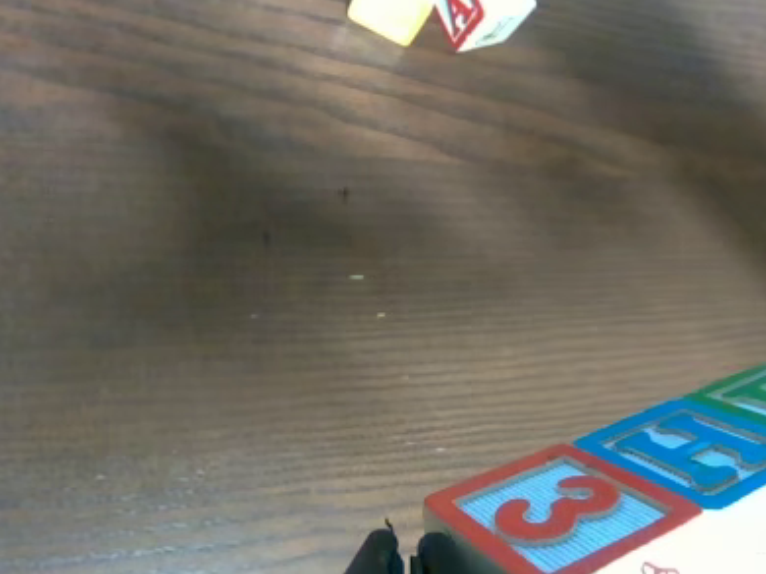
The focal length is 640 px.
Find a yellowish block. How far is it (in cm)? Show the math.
Pixel: (401, 12)
Endpoints: (348, 14), (429, 14)
Apparent size = 429 − 348 = 81 px
True size ≈ 3.6 cm
Depth = focal length × true size / apparent size = 640 × 3.6 / 81 = 28.4 cm
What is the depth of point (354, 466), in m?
0.240
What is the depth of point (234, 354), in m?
0.230
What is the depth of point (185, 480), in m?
0.216
